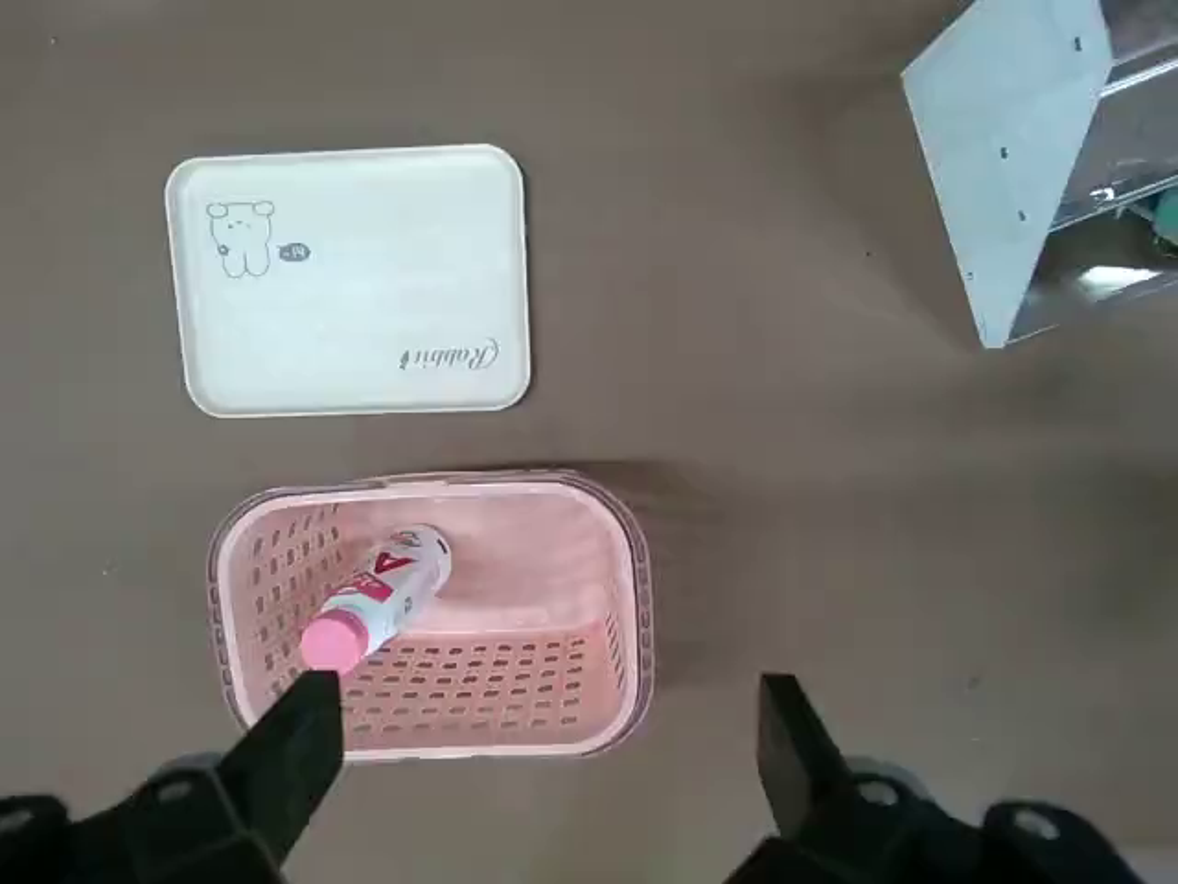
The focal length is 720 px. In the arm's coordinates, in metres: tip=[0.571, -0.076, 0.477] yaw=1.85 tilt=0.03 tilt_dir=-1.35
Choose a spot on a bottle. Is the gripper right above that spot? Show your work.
Bottle: at (378, 597)
Going straight down, the gripper lands at: (606, 441)
Offset right in the image ~ -0.155 m
Offset up in the image ~ -0.093 m
Image right, in the arm's axes = (cos(yaw), sin(yaw)) = (cos(1.85), sin(1.85)) = (-0.276, 0.961)
Image up, in the arm's axes = (-sin(yaw), cos(yaw)) = (-0.961, -0.276)
Move = offset right * image right + offset up * image up = -0.155 * (-0.276, 0.961) + (-0.093) * (-0.961, -0.276) = (0.132, -0.123) m
Goal = tip + move = (0.571, -0.076) + (0.132, -0.123) = (0.703, -0.199) m
Length of the move = sqrt(0.132**2 + (-0.123)**2) = 0.180 m
Lined up (within 0.02 m)? 0.180 >= 0.02, so no
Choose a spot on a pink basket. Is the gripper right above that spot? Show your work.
Pink basket: at (630, 610)
Going straight down, the gripper lands at: (606, 441)
Offset right in the image ~ 0.020 m
Offset up in the image ~ -0.093 m
Image right, in the arm's axes = (cos(yaw), sin(yaw)) = (cos(1.85), sin(1.85)) = (-0.276, 0.961)
Image up, in the arm's axes = (-sin(yaw), cos(yaw)) = (-0.961, -0.276)
Move = offset right * image right + offset up * image up = 0.020 * (-0.276, 0.961) + (-0.093) * (-0.961, -0.276) = (0.084, 0.045) m
Goal = tip + move = (0.571, -0.076) + (0.084, 0.045) = (0.655, -0.031) m
Length of the move = sqrt(0.084**2 + 0.045**2) = 0.095 m
Lined up (within 0.02 m)? 0.095 >= 0.02, so no
